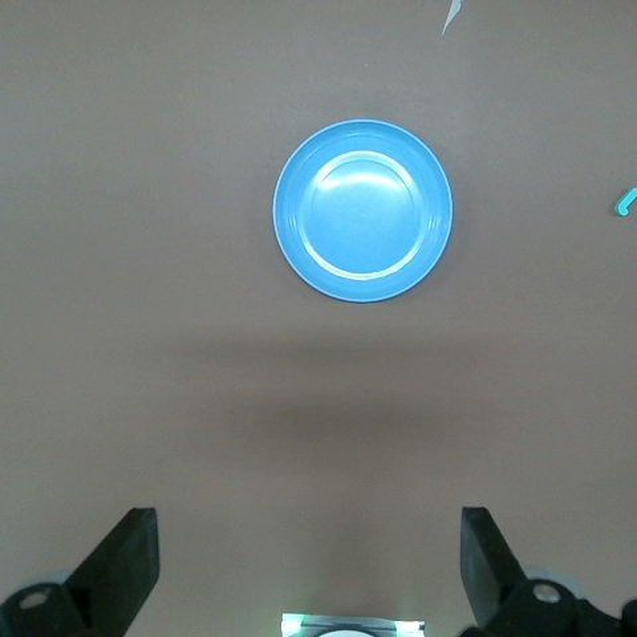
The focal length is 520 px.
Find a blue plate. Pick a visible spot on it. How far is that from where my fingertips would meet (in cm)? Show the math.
Where the fingertips would meet: pixel (311, 518), depth ≈ 16.4 cm
Blue plate: pixel (361, 193), depth ≈ 57.8 cm
Ahead = object depth - fingertip depth = 57.8 - 16.4 = 41.4 cm
Right of the fingertips ≈ 3.0 cm
Down from the fingertips ≈ -21.0 cm
Distance = √(ahead² + right² + down²) = √(41.4² + 3.0² + (-21.0)²) = 46.5 cm
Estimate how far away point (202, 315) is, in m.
0.61
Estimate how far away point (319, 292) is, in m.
0.61
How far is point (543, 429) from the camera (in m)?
0.64
